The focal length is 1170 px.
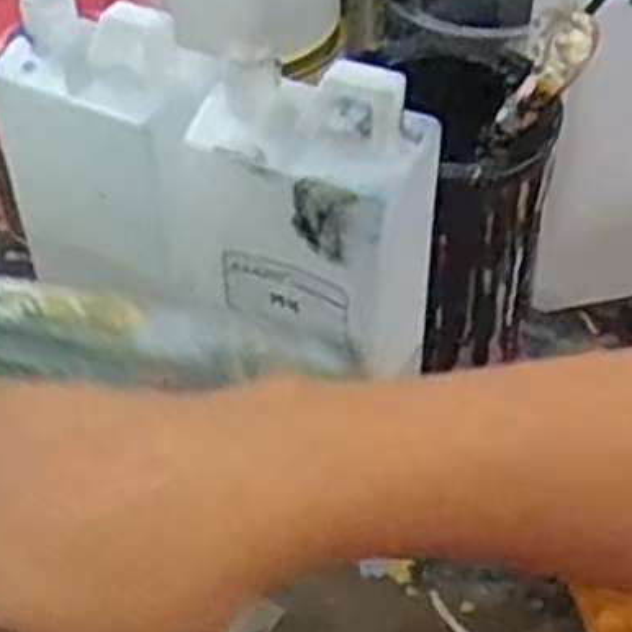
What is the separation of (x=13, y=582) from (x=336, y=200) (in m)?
0.224

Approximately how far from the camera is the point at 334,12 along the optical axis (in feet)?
1.982

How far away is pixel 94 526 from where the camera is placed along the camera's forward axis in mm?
281

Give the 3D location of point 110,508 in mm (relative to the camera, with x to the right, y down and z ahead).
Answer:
(-50, 47, 283)

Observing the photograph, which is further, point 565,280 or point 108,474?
point 565,280

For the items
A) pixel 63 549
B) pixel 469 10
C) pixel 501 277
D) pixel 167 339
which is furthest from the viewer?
pixel 469 10

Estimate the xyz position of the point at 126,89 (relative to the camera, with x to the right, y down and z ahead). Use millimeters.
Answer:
(-79, -95, 488)

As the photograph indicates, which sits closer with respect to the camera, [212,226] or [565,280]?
[212,226]

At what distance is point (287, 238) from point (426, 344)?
121 mm

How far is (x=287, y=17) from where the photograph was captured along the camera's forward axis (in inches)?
22.92

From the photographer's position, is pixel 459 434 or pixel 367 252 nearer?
pixel 459 434

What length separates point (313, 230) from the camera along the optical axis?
47.4 cm

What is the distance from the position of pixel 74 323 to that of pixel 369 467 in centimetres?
22.8

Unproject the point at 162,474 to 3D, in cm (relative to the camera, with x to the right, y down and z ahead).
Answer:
(-3.8, 3.9, 28.6)

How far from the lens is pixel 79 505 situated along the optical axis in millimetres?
285

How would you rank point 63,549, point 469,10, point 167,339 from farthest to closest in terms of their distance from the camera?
point 469,10
point 167,339
point 63,549

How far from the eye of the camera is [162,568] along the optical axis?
28.3cm

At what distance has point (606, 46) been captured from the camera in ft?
1.774

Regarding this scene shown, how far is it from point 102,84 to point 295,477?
26.5 centimetres

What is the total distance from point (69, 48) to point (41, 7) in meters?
0.024

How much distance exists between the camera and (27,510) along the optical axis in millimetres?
286

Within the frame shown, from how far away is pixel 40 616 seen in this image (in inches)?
11.00

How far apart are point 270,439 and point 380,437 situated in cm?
2.8
